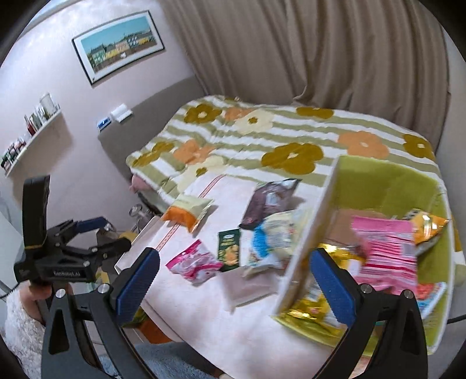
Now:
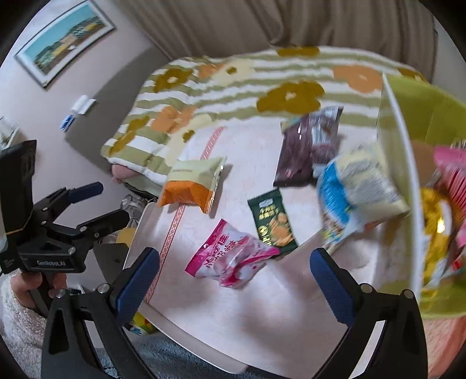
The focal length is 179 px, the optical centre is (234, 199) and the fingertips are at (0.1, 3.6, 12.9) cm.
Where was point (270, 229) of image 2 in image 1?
[225, 253]
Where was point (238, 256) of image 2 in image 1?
[198, 262]
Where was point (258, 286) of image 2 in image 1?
[208, 287]
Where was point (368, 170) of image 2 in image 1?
[279, 226]
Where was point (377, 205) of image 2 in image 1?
[278, 248]
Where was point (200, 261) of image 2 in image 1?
[177, 261]
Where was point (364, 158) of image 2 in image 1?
[282, 218]
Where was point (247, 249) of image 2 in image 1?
[204, 259]
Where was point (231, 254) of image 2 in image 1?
[195, 260]
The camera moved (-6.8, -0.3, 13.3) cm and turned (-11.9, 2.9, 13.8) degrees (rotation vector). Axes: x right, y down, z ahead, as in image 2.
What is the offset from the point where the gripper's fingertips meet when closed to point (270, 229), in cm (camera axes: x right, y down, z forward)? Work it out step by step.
Same point in image 1: (225, 253)
Lens distortion: small
Corrected for the turn = (225, 253) rotated by (11.9, -2.9, -13.8) degrees = (225, 216)
Shift in x = 225 - 270 = -45 px
Pixels from centre = 225 - 234 = -9 px
Depth = (focal length * move right - pixels from centre * move ahead) / shift = (179 * (-6.8) - (-9) * 13.3) / (-45) = (-1217.2 - (-119.7)) / (-45) = -1097.5 / (-45) = 24.4 cm
Right of the camera: about 5.1 cm
Down from the camera: about 4.2 cm
From the fingertips = (right, down, depth) - fingertips = (5.1, 4.2, 24.4) - (0.1, 3.6, 12.9) = (5.0, 0.6, 11.5) cm
Between the fingers? no
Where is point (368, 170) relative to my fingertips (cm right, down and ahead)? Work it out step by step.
Same point in image 1: (279, 226)
Lens distortion: too large to triangulate
Depth by eye: about 12.8 cm
Right of the camera: about 12.3 cm
Down from the camera: about -2.6 cm
From the fingertips = (right, down, depth) - fingertips = (12.3, -2.6, 12.8) - (0.1, 3.6, 12.9) = (12.2, -6.2, -0.1) cm
Between the fingers? no
